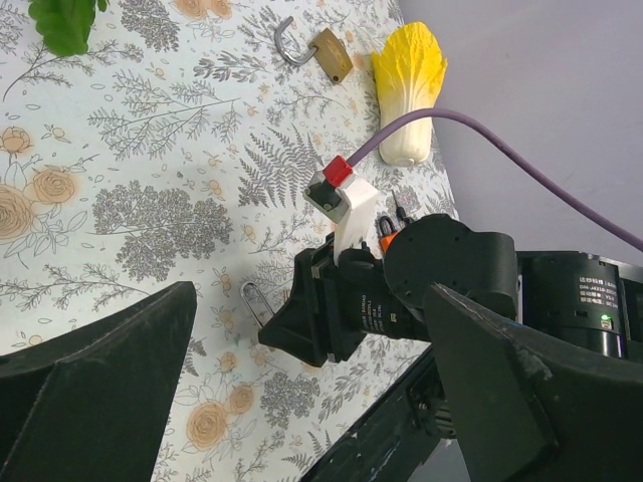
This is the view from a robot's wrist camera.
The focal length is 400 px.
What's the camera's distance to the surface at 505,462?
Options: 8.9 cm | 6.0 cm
8.9 cm
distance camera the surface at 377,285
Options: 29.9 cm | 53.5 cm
29.9 cm
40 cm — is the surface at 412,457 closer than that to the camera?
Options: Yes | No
No
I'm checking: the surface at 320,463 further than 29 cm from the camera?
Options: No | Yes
Yes
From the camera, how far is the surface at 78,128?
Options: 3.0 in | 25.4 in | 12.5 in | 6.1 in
12.5 in
